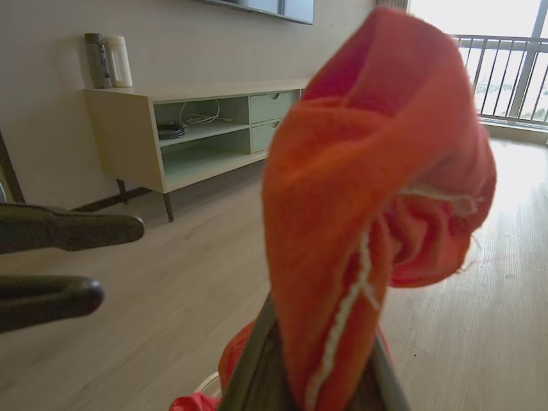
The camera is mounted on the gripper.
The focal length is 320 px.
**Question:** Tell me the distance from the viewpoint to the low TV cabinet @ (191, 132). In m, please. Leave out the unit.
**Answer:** 1.43

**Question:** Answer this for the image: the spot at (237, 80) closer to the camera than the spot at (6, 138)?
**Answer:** no

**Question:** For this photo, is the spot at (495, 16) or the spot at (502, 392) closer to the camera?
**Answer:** spot at (502, 392)

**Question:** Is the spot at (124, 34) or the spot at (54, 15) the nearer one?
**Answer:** spot at (54, 15)

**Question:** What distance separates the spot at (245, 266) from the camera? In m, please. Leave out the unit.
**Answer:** 1.12

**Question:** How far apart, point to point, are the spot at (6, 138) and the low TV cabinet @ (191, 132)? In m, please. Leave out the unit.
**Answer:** 0.65

